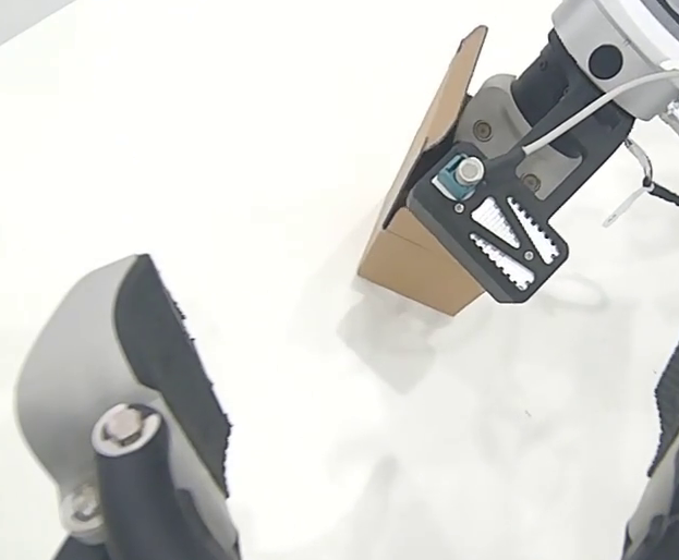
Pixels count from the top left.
Question: Depth of the point at (x=644, y=473) from the viewer?
Answer: Close to 370 millimetres.

Question: More than 200 millimetres between the camera and the point at (x=567, y=229)? Write 1 for yes and 0 for no.
Answer: 1

Question: Is the point at (x=317, y=156) less than 300 millimetres away from where the picture was taken? Write 1 for yes and 0 for no.
Answer: 0

Question: i need the depth for the point at (x=546, y=433)
Answer: Roughly 370 millimetres from the viewpoint.

Question: Which of the point at (x=629, y=170) and the point at (x=463, y=512) is at the greater distance from the camera?
Answer: Probably the point at (x=629, y=170).

Question: Let me know the depth of the point at (x=26, y=340).
Answer: About 342 millimetres from the camera.

